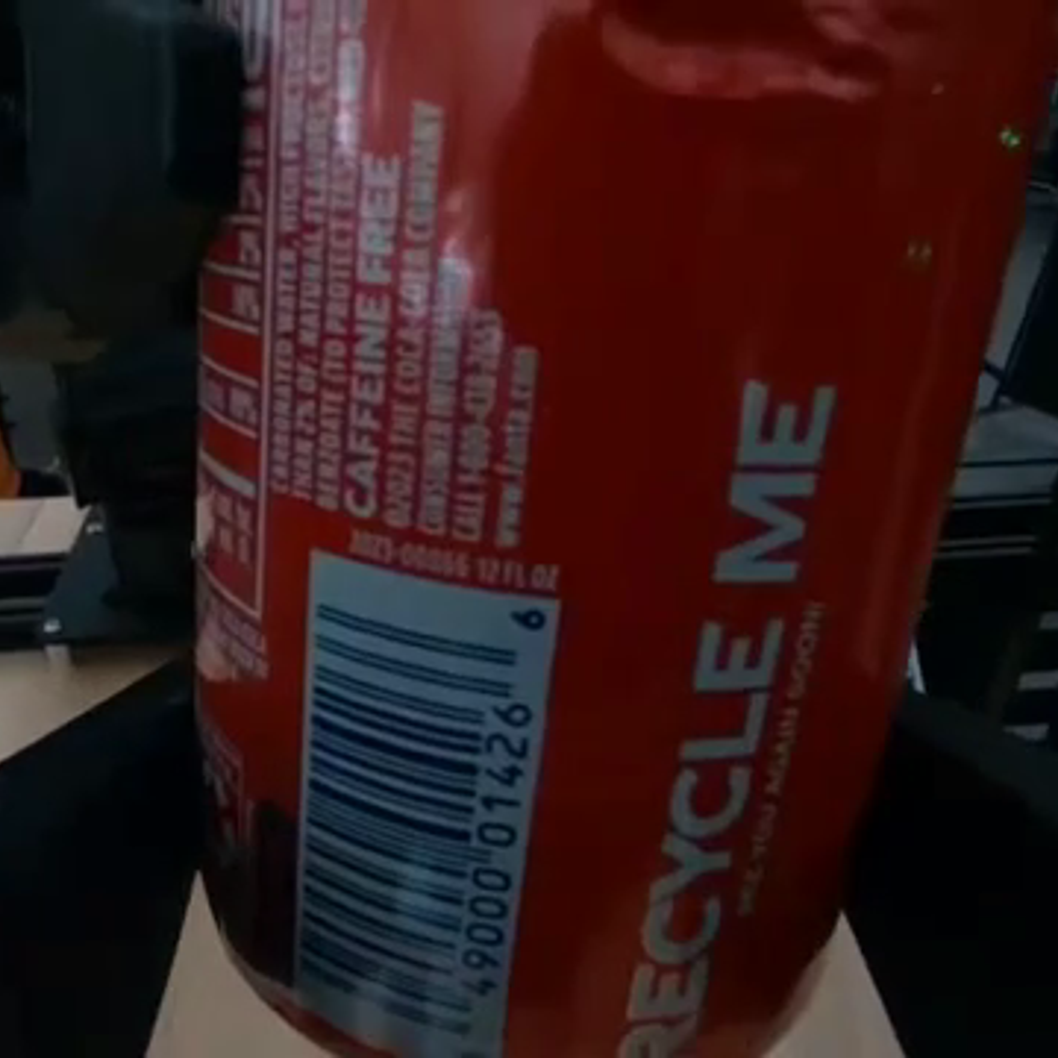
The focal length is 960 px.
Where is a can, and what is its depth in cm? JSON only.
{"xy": [592, 504], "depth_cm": 6.4}
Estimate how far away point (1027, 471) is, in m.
0.582
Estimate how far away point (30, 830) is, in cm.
6.5
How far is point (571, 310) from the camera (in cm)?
6.1
